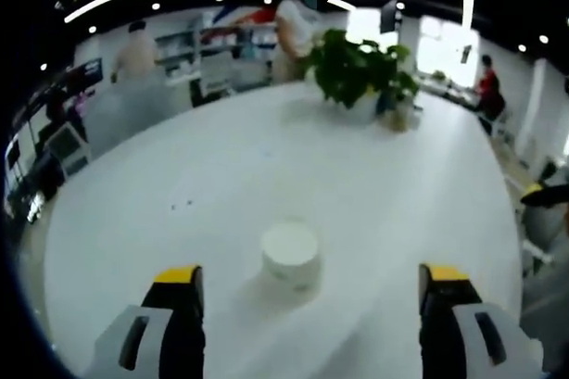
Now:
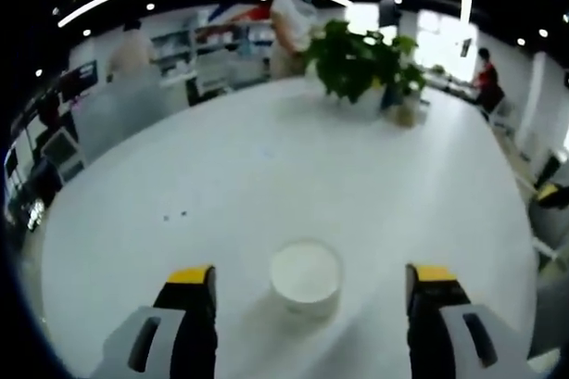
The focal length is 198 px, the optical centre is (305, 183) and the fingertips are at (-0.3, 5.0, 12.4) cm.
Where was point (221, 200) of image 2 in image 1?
[220, 195]
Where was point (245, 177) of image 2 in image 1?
[244, 174]
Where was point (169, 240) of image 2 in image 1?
[169, 232]
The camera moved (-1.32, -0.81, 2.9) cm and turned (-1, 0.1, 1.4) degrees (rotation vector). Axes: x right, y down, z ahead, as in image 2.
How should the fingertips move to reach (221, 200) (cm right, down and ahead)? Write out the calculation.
Same point in image 1: (220, 195)
Lens distortion: small
Without the rotation = (220, 195) rotated by (1, -0.1, -1.4) degrees = (220, 194)
Shift in y = 194 - 200 = -6 px, too small to triangulate
Depth by eye ≈ 28.9 cm
Right of the camera ≈ -13.3 cm
Down from the camera ≈ 2.7 cm
Offset = (right, down, depth) - fingertips = (-13.3, 2.7, 28.9) - (-0.3, 5.0, 12.4) = (-13.0, -2.3, 16.5) cm
Between the fingers? no
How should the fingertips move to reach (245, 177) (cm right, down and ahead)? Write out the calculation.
Same point in image 1: (244, 174)
Lens distortion: small
Without the rotation = (244, 174) rotated by (1, -0.1, -1.4) degrees = (243, 172)
Shift in y = 172 - 177 = -5 px, too small to triangulate
Depth by eye ≈ 33.4 cm
Right of the camera ≈ -10.6 cm
Down from the camera ≈ -1.0 cm
Offset = (right, down, depth) - fingertips = (-10.6, -1.0, 33.4) - (-0.3, 5.0, 12.4) = (-10.3, -6.0, 21.0) cm
Between the fingers? no
